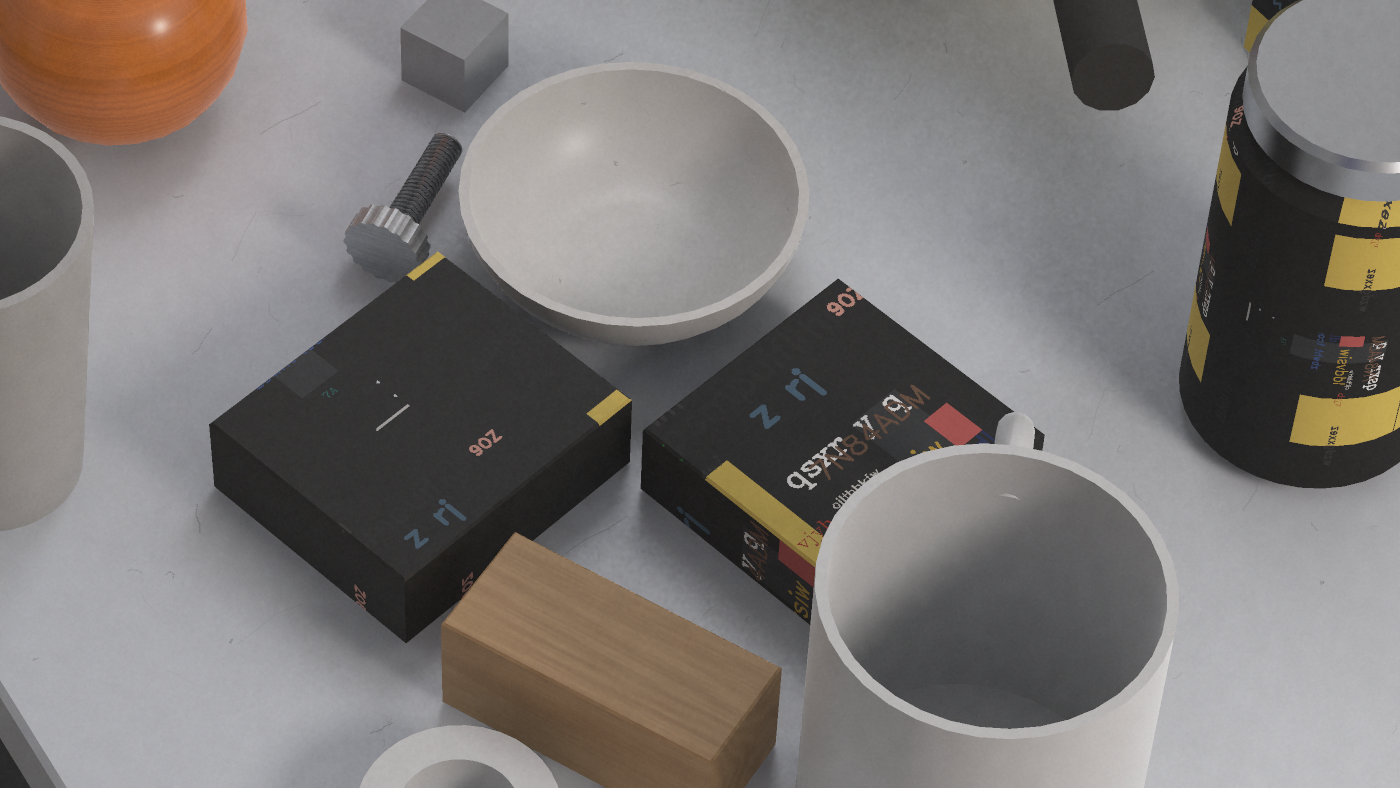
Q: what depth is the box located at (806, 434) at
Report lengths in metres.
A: Estimated at 1.22 meters.
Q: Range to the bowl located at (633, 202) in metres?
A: About 1.30 meters from the camera.
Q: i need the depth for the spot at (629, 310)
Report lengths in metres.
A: Close to 1.28 meters.
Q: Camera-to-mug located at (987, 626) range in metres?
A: I'd estimate 1.18 meters.
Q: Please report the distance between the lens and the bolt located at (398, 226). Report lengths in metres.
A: 1.27 meters, roughly.
